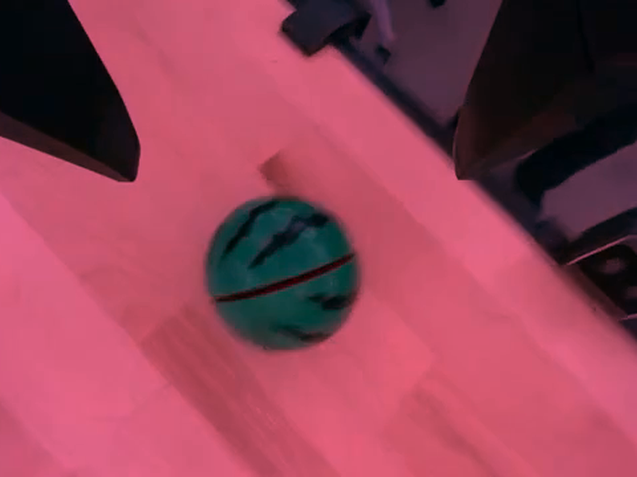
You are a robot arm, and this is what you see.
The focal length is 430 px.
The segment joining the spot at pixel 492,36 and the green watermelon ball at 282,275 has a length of 93 mm.
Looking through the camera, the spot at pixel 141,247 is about 196 mm away.
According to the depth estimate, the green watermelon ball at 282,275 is 144 mm from the camera.
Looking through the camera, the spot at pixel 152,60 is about 230 mm away.
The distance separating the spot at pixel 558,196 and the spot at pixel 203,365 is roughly 222 mm.
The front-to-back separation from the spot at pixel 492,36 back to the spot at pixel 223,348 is 104 mm.
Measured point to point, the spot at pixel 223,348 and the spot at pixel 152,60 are 155 mm apart.
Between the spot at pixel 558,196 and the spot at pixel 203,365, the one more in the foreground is the spot at pixel 203,365.
